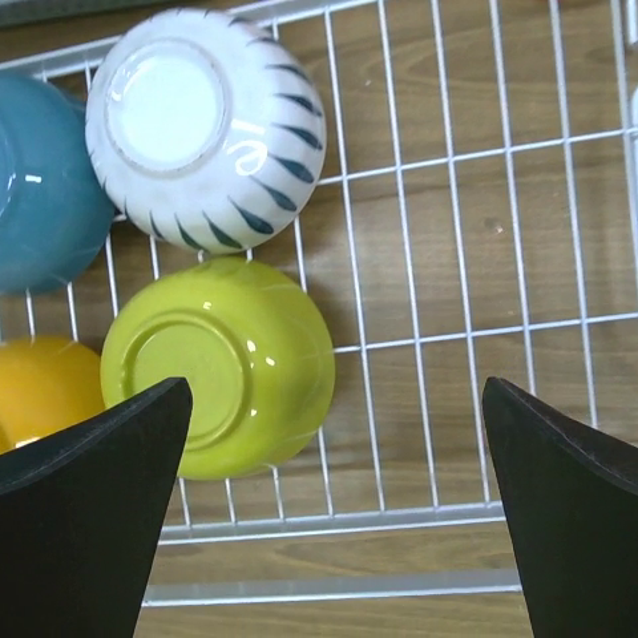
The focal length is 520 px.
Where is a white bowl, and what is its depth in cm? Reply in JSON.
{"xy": [208, 129], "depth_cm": 20.9}
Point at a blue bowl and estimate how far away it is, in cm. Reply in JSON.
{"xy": [21, 213], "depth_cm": 23.8}
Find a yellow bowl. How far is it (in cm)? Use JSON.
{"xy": [227, 324], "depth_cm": 21.7}
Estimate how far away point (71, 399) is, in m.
0.25
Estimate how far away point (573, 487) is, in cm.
8.7
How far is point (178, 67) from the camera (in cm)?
20.9
